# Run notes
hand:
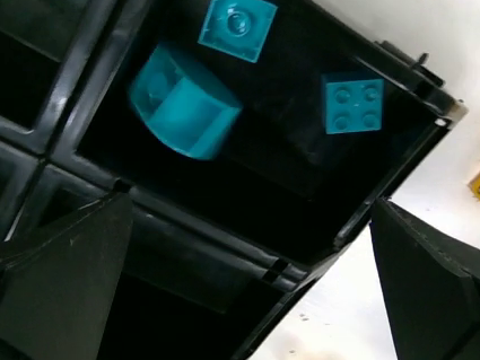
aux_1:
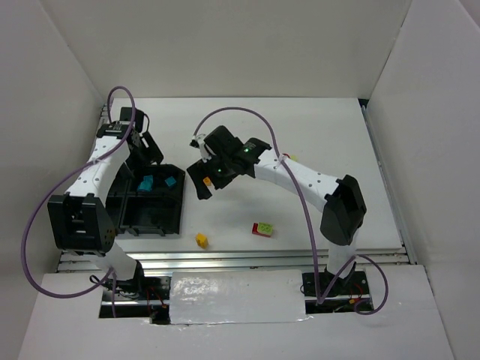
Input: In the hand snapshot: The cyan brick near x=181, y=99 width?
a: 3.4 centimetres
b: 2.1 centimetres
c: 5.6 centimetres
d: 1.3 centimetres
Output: c
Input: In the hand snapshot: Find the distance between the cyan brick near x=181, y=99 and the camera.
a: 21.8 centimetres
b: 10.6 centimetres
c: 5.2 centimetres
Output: a
